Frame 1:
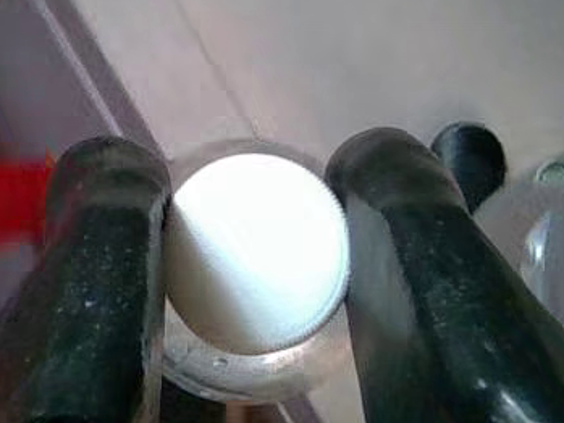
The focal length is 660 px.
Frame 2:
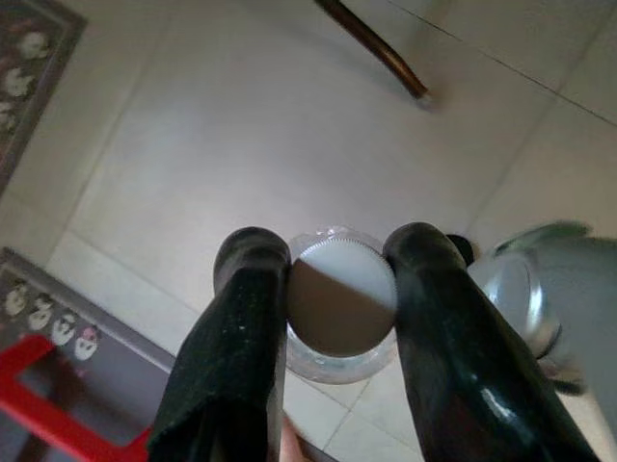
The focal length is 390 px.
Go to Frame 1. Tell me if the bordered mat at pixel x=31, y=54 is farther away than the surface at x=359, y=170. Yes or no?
yes
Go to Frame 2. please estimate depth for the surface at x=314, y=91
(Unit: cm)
61.6 centimetres, roughly.
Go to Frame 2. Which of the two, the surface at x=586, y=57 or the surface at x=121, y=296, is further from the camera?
That's the surface at x=121, y=296.
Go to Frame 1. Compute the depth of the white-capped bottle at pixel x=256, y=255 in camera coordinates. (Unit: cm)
I'd say 8.9 centimetres.
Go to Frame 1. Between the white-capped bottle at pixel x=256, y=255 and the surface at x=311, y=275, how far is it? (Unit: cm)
~0.8 centimetres
